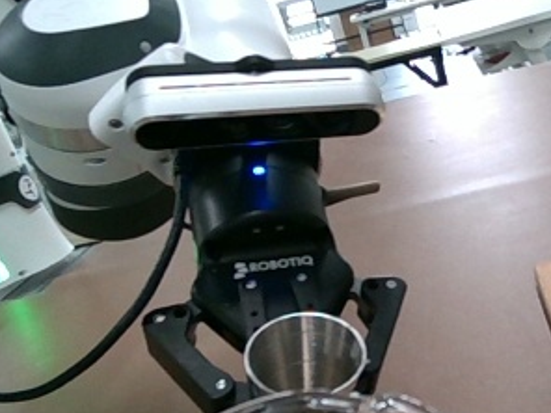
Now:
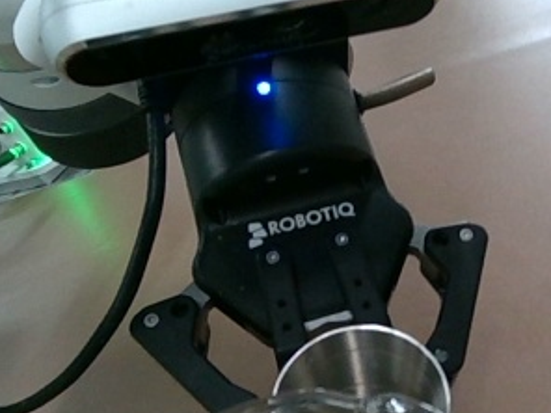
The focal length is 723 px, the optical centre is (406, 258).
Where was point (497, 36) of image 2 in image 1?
[415, 192]
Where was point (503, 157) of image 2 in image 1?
[414, 285]
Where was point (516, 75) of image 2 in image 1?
[429, 223]
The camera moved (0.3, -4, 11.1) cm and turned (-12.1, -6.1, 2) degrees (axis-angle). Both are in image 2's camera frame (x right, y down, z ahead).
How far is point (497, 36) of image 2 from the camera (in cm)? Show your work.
Match in image 1: (415, 192)
Lens distortion: small
Corrected for the turn = (415, 192) rotated by (12.1, 6.1, -2) degrees = (490, 30)
Disparity in x = 490 - 497 = -7 px, too small to triangulate
Depth by eye ≈ 78.6 cm
